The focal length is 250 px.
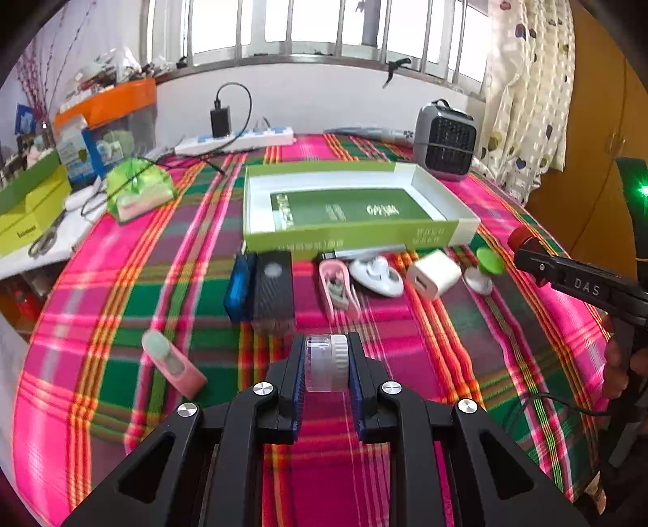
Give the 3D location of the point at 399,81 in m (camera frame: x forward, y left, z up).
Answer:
(0.559, -0.230, 0.585)

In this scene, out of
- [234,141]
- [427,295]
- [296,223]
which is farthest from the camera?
[234,141]

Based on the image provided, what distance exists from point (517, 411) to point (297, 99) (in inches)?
30.31

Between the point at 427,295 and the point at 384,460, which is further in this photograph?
the point at 427,295

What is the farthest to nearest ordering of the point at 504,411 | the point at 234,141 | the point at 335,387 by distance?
the point at 234,141 > the point at 504,411 > the point at 335,387

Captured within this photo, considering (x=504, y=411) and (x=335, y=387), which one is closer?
(x=335, y=387)

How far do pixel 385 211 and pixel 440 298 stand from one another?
0.425 feet

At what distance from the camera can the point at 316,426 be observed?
12.1 centimetres

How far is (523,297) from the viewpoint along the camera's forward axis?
198 millimetres

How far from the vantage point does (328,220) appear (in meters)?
0.255

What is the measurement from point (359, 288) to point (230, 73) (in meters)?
0.679

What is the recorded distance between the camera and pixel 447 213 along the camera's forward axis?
0.279 meters

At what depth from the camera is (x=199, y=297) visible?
179 mm

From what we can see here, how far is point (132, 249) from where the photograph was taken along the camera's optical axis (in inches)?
8.45

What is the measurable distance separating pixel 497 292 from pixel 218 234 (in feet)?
0.931

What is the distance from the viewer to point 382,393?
0.074 meters

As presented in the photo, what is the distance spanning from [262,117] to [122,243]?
1.796 feet

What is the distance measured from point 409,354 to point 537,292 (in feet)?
0.634

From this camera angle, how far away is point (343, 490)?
0.310ft

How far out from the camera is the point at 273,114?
0.587 m

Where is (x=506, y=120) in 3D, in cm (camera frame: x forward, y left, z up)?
(48.0, -54.3, 46.2)

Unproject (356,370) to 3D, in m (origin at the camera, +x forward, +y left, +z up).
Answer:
(0.089, -0.012, -0.036)
